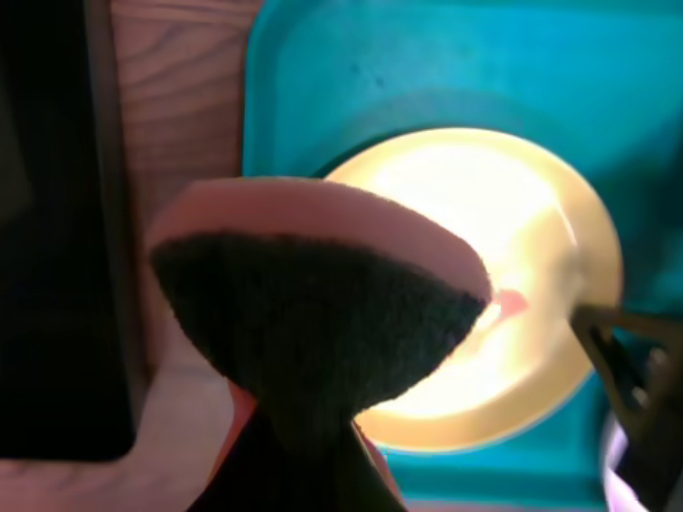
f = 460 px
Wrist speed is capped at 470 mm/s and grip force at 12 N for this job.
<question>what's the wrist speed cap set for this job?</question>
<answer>The wrist speed cap is 470 mm/s.</answer>
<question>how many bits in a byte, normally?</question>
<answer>Eight bits</answer>
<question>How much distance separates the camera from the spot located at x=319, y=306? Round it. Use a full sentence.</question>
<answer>The spot located at x=319, y=306 is at a depth of 8 cm.</answer>
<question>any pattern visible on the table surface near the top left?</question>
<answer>Wavy wood grain</answer>
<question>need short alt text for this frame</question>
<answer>A cream dish with a small pink item in it sits on a teal tray, partly hidden by a dark pink-edged shape.</answer>
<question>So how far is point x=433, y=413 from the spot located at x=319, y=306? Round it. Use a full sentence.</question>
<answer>In the real scene, point x=433, y=413 and the spot located at x=319, y=306 are separated by 25 cm, point to point.</answer>
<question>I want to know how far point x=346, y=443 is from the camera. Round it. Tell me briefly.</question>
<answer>The camera is separated from point x=346, y=443 by 7 cm.</answer>
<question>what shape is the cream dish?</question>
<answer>Round</answer>
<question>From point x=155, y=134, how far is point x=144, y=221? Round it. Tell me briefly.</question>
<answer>Straight-line distance, point x=155, y=134 to point x=144, y=221: 5 cm.</answer>
